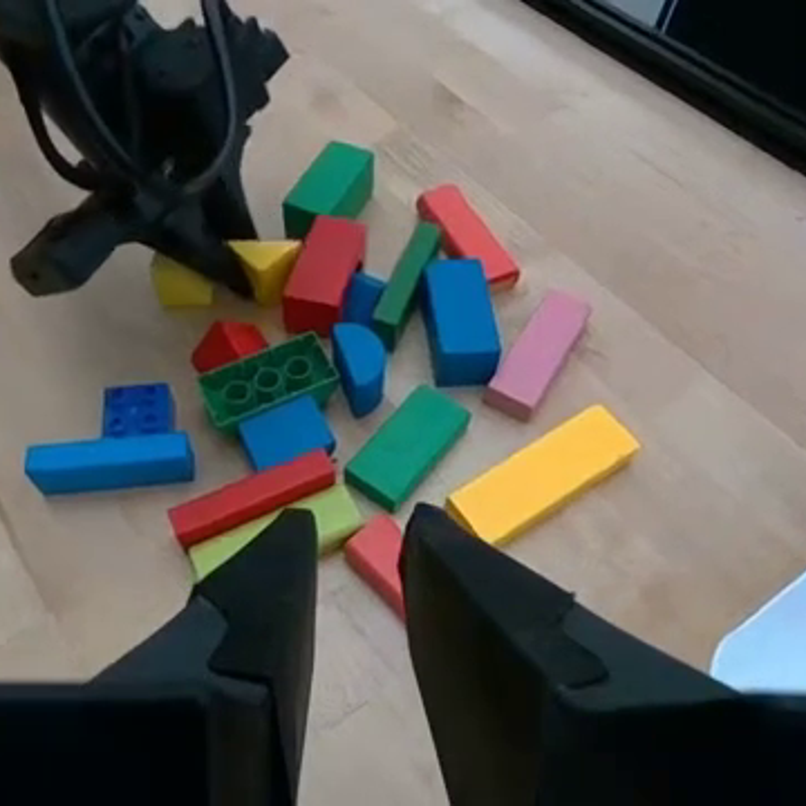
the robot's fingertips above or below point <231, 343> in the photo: below
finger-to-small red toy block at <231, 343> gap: 271mm
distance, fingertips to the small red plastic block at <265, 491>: 214mm
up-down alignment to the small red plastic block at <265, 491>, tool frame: down 93mm
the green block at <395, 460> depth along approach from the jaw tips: 210mm
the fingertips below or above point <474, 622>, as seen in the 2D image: above
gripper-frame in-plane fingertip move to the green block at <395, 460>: right 34mm and down 87mm
